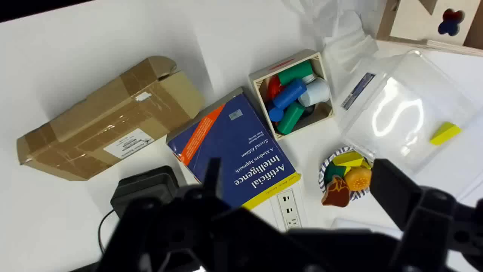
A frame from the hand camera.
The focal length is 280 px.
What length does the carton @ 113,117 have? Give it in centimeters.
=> 29.5
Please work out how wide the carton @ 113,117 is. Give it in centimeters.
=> 12.8
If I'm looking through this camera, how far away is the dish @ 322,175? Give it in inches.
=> 24.3
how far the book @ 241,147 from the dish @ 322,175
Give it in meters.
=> 0.200
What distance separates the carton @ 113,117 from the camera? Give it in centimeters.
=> 44.5
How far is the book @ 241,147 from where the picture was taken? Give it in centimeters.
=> 55.2
